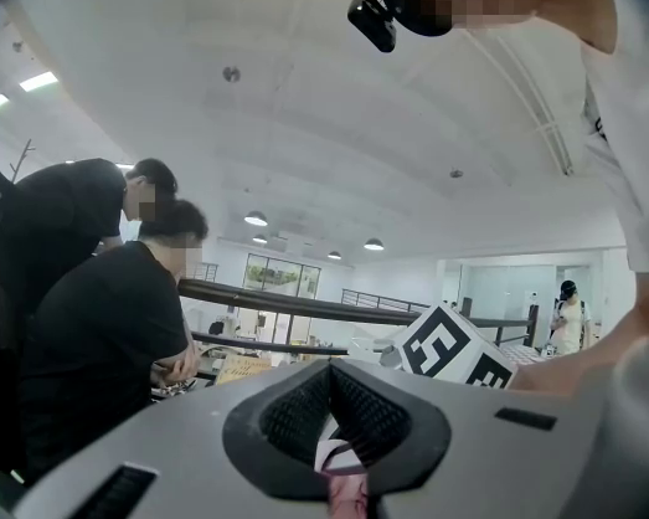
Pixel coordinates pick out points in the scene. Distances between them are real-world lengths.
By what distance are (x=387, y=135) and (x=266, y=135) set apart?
7.051 feet

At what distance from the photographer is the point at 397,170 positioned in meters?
3.395

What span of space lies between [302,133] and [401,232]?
3.601 metres

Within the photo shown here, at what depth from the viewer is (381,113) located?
225.2 cm

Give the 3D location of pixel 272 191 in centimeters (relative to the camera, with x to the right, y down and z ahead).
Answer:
(-137.2, -179.2, 470.1)

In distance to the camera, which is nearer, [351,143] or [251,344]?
[251,344]

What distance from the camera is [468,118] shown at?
1.825 meters

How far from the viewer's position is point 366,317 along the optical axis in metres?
0.888

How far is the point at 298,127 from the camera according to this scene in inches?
109.65

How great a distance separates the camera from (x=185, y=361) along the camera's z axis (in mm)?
419

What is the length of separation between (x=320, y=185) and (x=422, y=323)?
177.20 inches

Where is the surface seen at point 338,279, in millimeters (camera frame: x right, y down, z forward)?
(505, 760, 6872)

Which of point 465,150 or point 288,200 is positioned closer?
point 465,150

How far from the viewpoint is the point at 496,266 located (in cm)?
344.1

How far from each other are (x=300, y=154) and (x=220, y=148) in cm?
178.3

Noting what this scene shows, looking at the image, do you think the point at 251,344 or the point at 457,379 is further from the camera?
the point at 251,344

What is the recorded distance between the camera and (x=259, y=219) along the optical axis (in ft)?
12.172

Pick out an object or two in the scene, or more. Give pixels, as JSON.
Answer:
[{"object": "pink garment", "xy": [344, 503]}]
